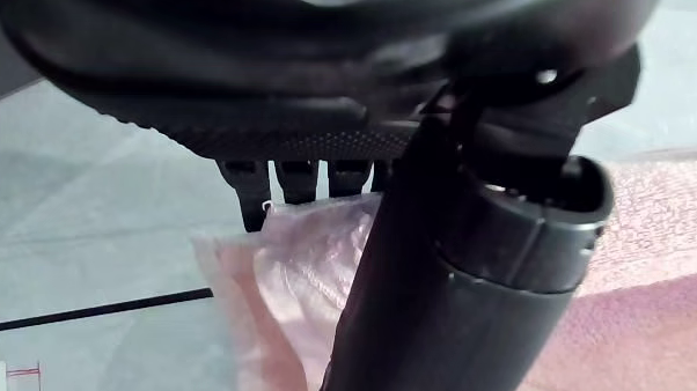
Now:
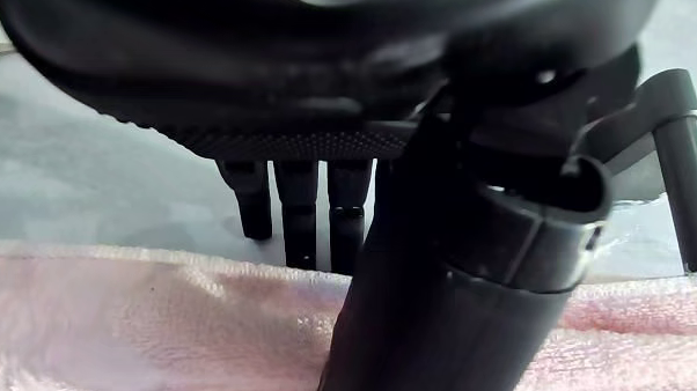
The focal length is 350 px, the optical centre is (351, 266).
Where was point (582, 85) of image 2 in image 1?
on the gripper
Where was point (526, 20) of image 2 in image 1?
on the gripper
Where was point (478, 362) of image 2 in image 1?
on the gripper
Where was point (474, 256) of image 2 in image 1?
on the gripper
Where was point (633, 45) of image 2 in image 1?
on the gripper
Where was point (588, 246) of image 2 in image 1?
on the gripper
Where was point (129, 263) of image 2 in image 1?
hidden
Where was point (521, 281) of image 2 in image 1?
on the gripper
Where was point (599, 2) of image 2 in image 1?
on the gripper
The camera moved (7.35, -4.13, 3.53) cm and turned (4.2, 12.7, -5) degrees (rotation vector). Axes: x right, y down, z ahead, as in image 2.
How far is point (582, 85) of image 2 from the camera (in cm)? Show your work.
Match in image 1: it moves with the camera, so can't triangulate
Estimated depth ≈ 4.9 cm
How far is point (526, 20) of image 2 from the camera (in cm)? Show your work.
Match in image 1: it moves with the camera, so can't triangulate
Estimated depth ≈ 4.2 cm
